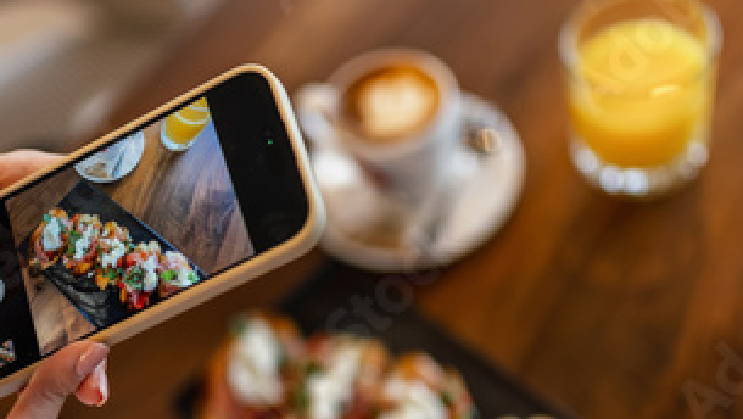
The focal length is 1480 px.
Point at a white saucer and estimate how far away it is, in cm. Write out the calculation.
Location: (417, 230)
Opposite edges: (322, 239), (524, 164)
Span in the image = √((524 - 322)² + (239 - 164)²) = 215 px
Physical span ≈ 12.8 cm
Depth = focal length × physical span / span in the image = 1480 × 12.8 / 215 = 88.1 cm
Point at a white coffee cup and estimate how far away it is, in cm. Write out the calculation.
Location: (390, 118)
Opposite edges: (330, 79), (451, 157)
Span in the image = √((451 - 330)² + (157 - 79)²) = 144 px
Physical span ≈ 8.4 cm
Depth = focal length × physical span / span in the image = 1480 × 8.4 / 144 = 86.3 cm
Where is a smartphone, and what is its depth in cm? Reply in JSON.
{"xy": [137, 227], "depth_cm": 56.2}
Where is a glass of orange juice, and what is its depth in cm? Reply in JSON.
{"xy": [641, 88], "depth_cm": 80.3}
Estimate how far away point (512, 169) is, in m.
0.88
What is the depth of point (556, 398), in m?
0.80
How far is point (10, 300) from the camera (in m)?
0.58
